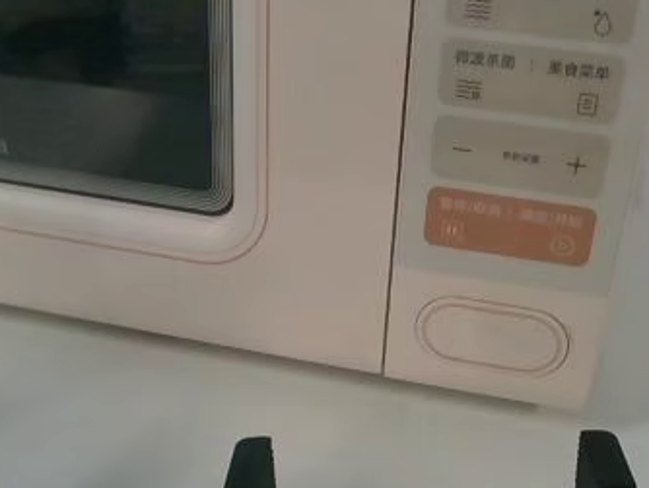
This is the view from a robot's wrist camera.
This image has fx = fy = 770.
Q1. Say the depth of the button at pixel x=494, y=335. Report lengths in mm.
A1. Its depth is about 291 mm.

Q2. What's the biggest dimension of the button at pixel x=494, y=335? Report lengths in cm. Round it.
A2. It measures roughly 6 cm.

